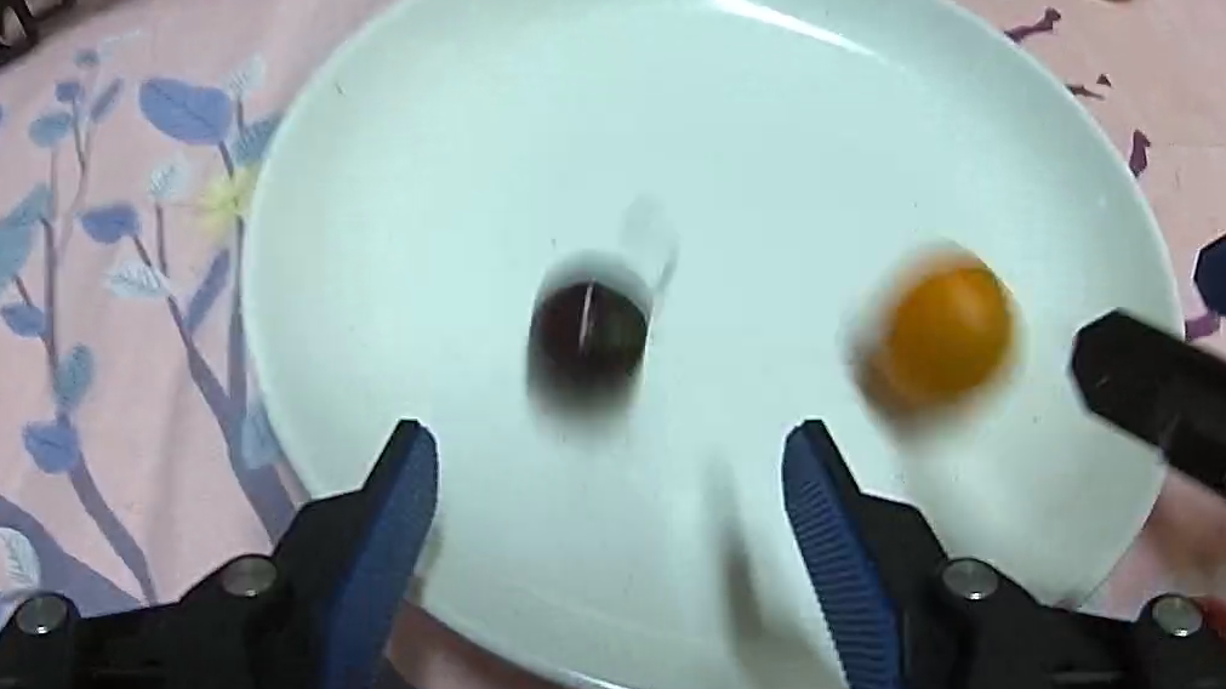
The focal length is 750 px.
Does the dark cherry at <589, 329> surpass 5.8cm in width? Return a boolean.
False
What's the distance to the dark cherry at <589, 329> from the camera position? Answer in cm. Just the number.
16.0
